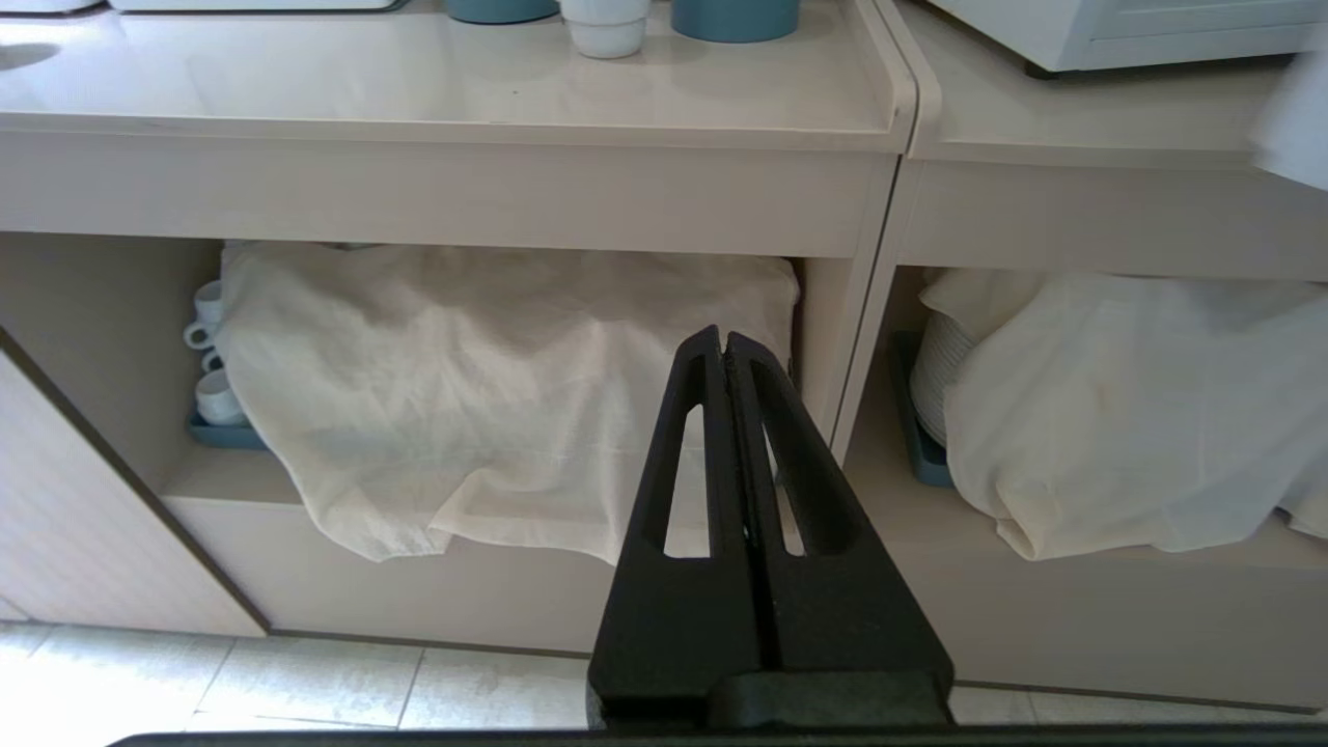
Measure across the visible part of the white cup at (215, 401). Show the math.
Physical size ≈ 7.0 cm
Edges: (204, 376), (227, 426)
Apparent size = √((227 - 204)² + (426 - 376)²) = 55 px
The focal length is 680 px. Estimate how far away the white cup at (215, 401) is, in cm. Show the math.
Depth = focal length · physical size / apparent size = 680 · 7.0 / 55 = 86.5 cm
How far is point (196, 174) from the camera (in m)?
0.505
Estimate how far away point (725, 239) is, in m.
0.515
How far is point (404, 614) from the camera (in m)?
1.002
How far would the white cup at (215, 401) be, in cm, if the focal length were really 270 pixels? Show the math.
Depth = focal length · physical size / apparent size = 270 · 7.0 / 55 = 34.4 cm
